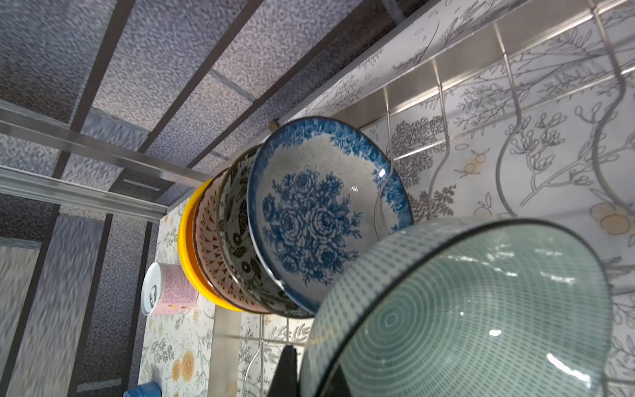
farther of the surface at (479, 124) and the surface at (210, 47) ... surface at (210, 47)
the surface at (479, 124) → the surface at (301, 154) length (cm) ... 13.5
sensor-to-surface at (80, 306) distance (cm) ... 52.3
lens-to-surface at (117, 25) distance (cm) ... 29.3
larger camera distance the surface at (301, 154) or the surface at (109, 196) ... surface at (109, 196)
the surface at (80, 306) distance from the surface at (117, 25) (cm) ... 51.3
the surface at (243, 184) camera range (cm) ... 17.2
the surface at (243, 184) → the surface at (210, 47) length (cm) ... 23.7
